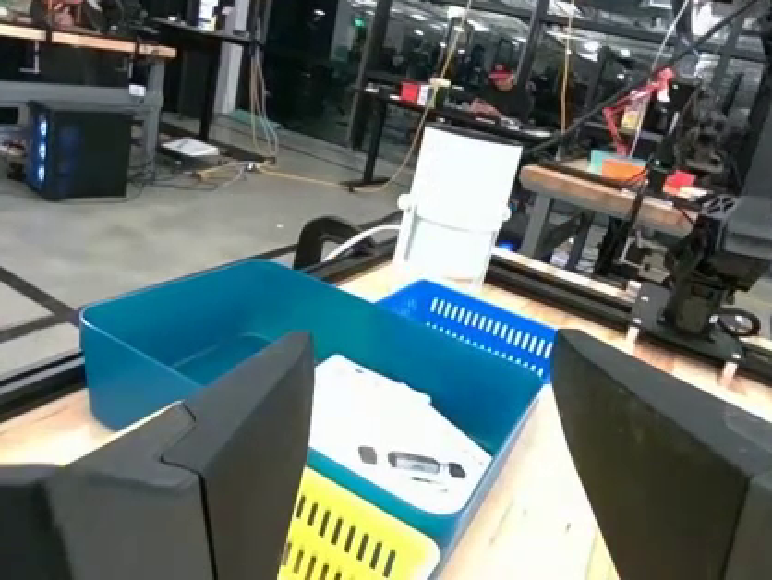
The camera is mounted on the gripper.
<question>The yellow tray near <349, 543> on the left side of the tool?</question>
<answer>Yes</answer>
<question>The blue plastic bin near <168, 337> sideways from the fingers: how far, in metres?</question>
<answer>0.167 metres to the left, roughly.</answer>
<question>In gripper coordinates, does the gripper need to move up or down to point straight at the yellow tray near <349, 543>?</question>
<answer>Shift down.</answer>
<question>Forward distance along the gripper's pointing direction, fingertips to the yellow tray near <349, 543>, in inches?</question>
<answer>Approximately 4.5 inches.</answer>
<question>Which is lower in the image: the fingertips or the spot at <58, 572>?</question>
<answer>The spot at <58, 572> is lower in the image.</answer>
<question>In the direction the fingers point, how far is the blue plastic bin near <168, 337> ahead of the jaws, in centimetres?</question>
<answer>Approx. 28.7 centimetres.</answer>
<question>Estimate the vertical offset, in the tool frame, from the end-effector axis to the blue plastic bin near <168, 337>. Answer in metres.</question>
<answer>You'd move 0.148 metres down.</answer>
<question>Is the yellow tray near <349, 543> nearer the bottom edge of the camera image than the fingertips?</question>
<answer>Yes.</answer>
